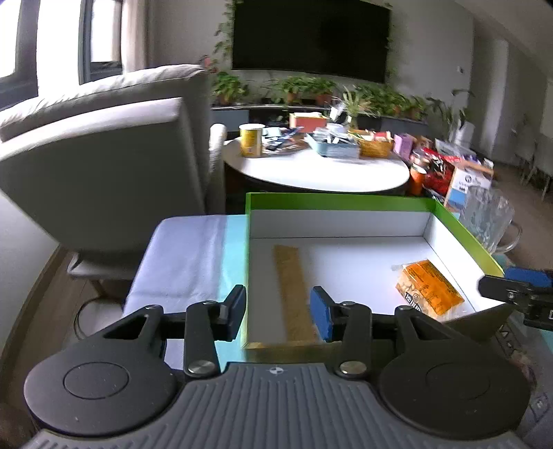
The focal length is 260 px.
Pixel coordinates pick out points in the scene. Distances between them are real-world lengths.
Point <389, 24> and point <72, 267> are 318 cm apart.
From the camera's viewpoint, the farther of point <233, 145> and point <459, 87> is point <459, 87>.
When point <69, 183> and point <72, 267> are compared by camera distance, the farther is point <72, 267>.
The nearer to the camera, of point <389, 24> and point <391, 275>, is point <391, 275>.
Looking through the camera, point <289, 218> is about 33 cm away.
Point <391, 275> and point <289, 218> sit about 15 cm from each other.
